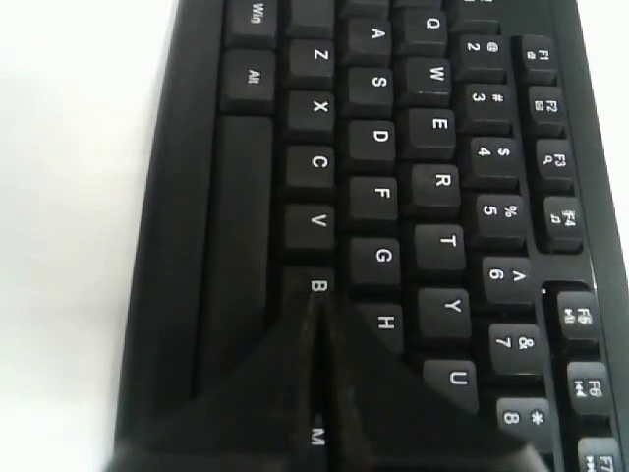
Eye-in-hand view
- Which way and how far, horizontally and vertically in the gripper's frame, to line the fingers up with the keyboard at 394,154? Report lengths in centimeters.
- Aligning the claw with the keyboard at 394,154 in gripper coordinates takes 2.4 centimeters to the right and 3.9 centimeters up.
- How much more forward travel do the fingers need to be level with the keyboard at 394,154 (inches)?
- The approach-axis offset between the TCP and the keyboard at 394,154 is 1.8 inches.
